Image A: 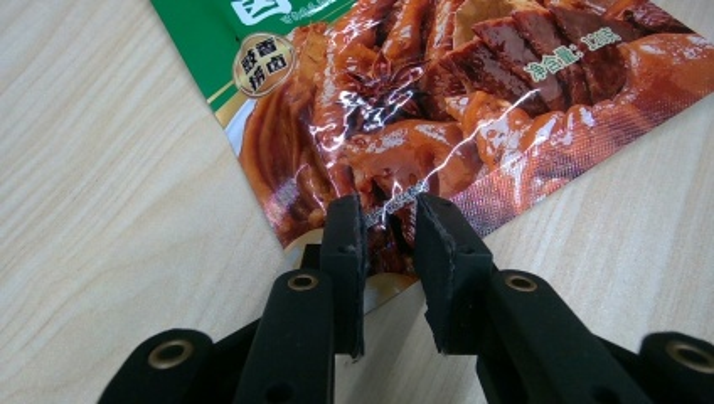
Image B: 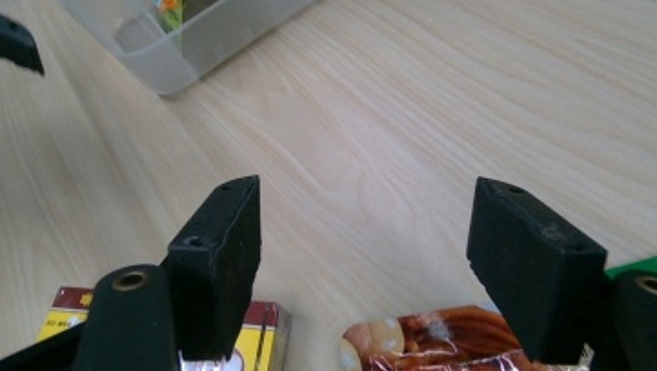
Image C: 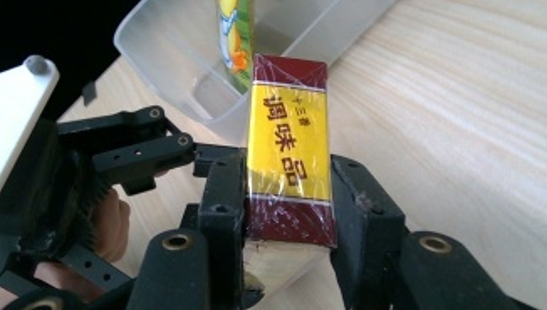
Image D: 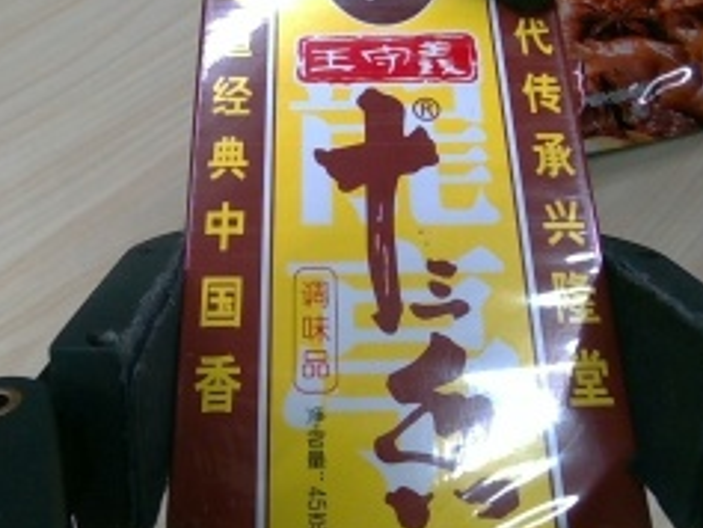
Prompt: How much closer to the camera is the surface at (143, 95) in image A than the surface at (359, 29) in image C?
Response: 141 millimeters

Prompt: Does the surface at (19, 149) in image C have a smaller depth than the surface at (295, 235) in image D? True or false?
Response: False

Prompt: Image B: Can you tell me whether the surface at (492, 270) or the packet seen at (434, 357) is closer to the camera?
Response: The surface at (492, 270)

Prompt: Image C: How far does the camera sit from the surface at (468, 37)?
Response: 247 millimeters

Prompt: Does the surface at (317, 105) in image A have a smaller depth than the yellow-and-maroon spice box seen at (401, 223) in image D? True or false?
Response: False

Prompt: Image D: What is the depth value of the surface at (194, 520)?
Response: 76 millimeters

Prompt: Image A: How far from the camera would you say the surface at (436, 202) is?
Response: 89 millimeters

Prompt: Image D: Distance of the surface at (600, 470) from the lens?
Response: 79 millimeters

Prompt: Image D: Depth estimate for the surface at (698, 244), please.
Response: 194 millimeters

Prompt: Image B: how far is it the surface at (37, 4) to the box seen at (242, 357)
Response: 442 millimeters

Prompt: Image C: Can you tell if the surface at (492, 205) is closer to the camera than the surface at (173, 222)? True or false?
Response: True

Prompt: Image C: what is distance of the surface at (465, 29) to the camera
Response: 252 millimeters

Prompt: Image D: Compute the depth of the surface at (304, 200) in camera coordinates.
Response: 89 millimeters

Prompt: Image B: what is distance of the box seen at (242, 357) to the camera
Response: 172 millimeters

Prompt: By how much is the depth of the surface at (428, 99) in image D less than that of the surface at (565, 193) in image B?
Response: 114 millimeters

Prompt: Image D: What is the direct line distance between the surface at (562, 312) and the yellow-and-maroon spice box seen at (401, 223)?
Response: 24 millimeters

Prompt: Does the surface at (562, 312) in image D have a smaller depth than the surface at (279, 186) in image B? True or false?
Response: True

